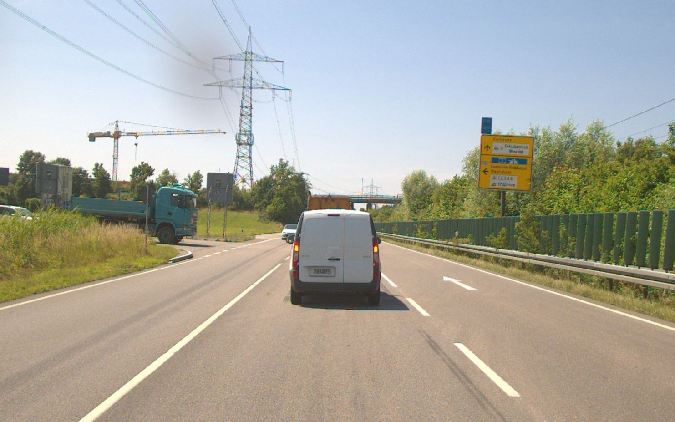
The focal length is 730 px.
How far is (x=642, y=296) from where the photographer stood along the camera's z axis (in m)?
15.0

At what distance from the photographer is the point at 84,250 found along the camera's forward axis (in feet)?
82.7

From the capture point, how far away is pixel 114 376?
7.26 metres

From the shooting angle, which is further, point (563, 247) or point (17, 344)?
point (563, 247)

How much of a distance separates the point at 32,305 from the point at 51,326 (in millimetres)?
2920

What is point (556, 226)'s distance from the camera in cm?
2246

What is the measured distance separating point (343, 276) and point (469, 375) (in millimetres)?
6175

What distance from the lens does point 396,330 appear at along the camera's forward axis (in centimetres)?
1088

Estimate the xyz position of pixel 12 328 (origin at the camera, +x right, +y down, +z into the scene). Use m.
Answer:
(-4.64, 1.59, 10.46)

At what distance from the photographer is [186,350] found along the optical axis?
8.73 m

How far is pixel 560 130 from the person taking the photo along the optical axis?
34325 millimetres

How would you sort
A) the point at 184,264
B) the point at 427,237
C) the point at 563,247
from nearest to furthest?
the point at 563,247
the point at 184,264
the point at 427,237

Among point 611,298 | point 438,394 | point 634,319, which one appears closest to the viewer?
point 438,394

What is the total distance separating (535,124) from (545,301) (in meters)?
21.8

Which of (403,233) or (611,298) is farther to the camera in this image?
(403,233)

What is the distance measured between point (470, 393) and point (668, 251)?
10084 millimetres

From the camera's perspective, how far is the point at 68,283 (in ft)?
57.0

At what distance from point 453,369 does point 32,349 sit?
16.3ft

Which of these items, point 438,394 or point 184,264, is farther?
point 184,264

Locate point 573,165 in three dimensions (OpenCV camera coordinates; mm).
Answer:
(10203, -1870, 31802)

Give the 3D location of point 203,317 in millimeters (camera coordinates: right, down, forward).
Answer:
(-2170, 1650, 11890)

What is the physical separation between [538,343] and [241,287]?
9.27 metres

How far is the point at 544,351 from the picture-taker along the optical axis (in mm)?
9096
